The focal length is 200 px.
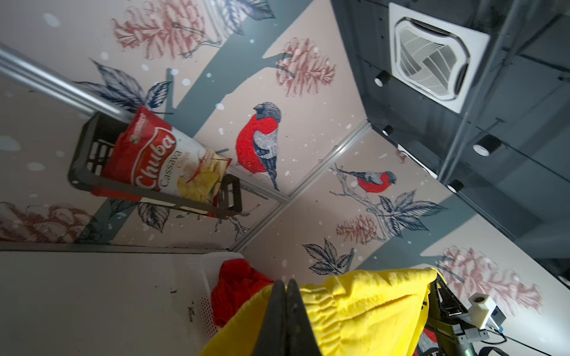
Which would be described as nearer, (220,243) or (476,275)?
(476,275)

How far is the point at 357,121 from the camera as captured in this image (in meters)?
0.928

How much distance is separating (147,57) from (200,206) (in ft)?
1.075

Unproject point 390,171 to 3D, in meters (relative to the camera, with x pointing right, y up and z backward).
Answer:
(0.445, 0.008, -0.837)

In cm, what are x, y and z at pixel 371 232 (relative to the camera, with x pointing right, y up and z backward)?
(35.3, -22.2, -80.4)

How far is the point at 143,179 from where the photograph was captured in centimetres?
41.4

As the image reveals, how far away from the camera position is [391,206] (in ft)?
2.608

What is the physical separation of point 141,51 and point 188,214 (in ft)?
1.795

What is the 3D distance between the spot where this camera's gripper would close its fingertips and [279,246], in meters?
0.947

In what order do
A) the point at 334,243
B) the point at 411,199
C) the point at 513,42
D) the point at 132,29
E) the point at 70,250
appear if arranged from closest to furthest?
the point at 132,29 < the point at 70,250 < the point at 411,199 < the point at 334,243 < the point at 513,42

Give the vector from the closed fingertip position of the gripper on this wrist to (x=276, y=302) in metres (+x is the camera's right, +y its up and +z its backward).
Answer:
(-0.002, 0.004, 0.017)

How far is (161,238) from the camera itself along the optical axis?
30.69 inches

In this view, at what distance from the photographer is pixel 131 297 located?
1.929 feet

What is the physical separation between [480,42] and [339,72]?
1.556 m

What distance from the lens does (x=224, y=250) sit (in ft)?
3.503

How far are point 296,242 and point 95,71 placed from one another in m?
0.861

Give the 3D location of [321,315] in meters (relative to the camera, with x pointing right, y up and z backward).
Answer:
(0.022, -0.076, -0.114)

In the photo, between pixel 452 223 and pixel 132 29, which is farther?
pixel 452 223

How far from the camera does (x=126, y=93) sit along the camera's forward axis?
42.9 cm

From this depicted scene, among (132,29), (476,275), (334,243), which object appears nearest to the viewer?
(132,29)

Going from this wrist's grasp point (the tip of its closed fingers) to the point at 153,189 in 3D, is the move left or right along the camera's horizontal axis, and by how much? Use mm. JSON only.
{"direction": "left", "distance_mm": 279}

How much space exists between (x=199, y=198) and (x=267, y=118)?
1.060 feet

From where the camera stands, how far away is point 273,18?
0.484 metres

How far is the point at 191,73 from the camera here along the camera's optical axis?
47.2 cm

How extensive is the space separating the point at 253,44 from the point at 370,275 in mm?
532

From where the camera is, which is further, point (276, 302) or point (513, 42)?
point (513, 42)

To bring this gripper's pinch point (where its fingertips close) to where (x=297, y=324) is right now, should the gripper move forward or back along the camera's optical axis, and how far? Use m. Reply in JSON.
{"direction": "back", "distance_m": 0.027}
